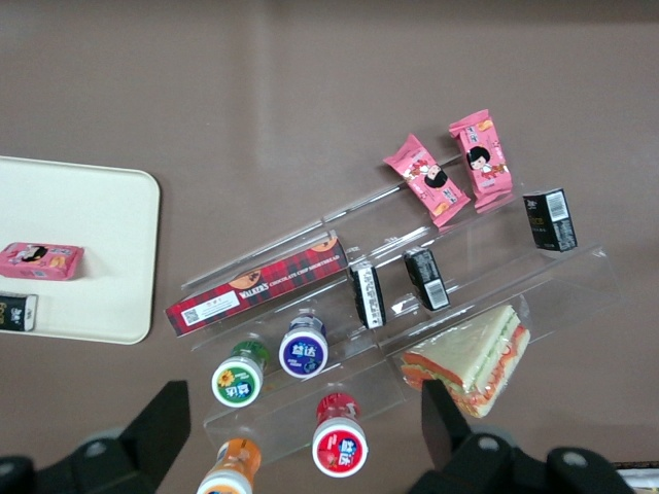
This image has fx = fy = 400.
From fingertips to the sandwich at (474, 360), what's the distance? Reply in plain English.
Answer:
About 272 millimeters from the sandwich at (474, 360).
